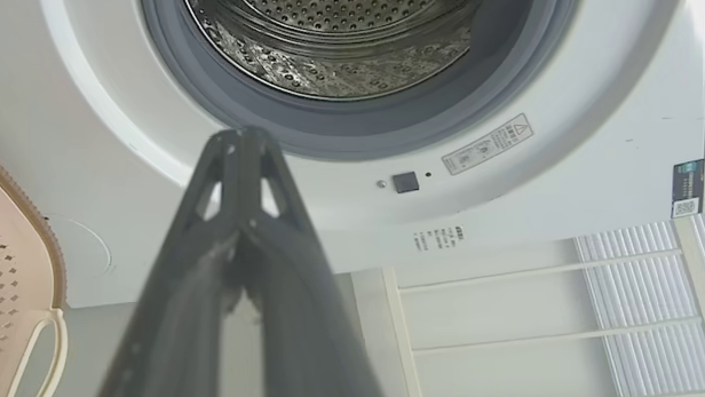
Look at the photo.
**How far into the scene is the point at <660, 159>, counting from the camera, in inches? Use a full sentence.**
The distance from the camera to the point at <660, 159> comes out to 20.8 inches.

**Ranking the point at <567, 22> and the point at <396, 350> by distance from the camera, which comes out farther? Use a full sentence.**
From the camera's viewpoint, the farther of the point at <567, 22> and the point at <396, 350> is the point at <396, 350>.

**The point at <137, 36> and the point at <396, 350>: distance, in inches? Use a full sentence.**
The estimated distance from the point at <396, 350> to the point at <137, 36> is 66.2 inches.

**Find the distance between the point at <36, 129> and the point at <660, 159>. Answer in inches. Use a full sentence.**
The distance of the point at <36, 129> from the point at <660, 159> is about 22.4 inches.

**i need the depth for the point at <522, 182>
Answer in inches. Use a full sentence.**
As far as I can tell, the point at <522, 182> is 21.6 inches from the camera.

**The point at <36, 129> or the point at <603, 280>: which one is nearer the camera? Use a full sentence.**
The nearer to the camera, of the point at <36, 129> and the point at <603, 280>, is the point at <36, 129>.

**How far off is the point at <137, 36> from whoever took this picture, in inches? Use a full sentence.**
The distance between the lens and the point at <137, 36> is 17.9 inches.

